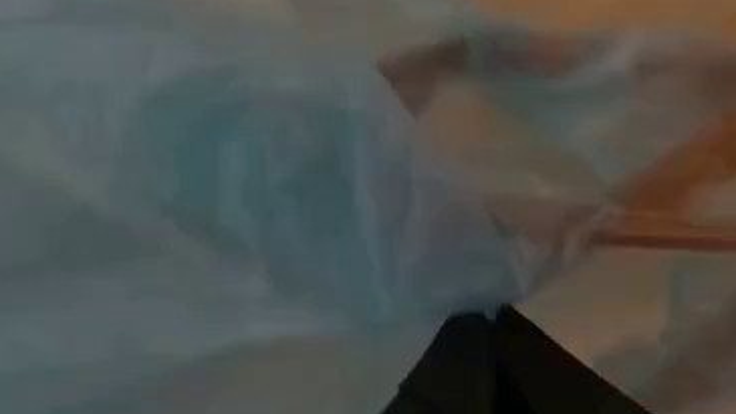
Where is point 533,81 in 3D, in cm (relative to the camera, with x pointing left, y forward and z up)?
(-4.2, 16.3, 3.2)

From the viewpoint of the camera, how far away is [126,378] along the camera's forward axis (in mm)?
206

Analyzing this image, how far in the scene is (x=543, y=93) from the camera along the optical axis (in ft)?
0.53

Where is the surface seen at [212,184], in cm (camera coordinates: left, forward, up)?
(4.3, 18.8, 0.6)

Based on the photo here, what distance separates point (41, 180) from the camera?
20.9 cm

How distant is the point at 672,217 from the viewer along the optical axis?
156 millimetres

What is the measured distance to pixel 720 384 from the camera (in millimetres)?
160

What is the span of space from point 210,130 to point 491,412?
0.445ft

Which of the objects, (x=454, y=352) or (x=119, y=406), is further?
(x=119, y=406)

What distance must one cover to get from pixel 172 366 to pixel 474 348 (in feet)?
0.47

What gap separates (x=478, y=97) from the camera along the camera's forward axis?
0.546 feet

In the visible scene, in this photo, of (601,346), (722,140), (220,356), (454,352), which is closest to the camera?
(454,352)

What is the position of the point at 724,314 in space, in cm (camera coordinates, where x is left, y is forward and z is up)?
(-8.9, 15.4, -2.7)

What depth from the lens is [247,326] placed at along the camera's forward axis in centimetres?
19.8

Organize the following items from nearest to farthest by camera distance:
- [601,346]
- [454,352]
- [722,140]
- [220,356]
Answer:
[454,352] → [722,140] → [601,346] → [220,356]

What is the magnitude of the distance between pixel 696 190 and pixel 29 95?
7.58 inches

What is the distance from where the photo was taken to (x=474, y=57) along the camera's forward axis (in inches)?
6.52

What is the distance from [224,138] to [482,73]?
0.235 ft

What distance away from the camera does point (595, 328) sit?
6.79 inches

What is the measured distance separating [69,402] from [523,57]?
17.0 centimetres

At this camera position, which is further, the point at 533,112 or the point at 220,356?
the point at 220,356

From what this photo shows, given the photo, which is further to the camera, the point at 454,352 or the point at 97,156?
the point at 97,156

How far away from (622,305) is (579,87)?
0.194ft
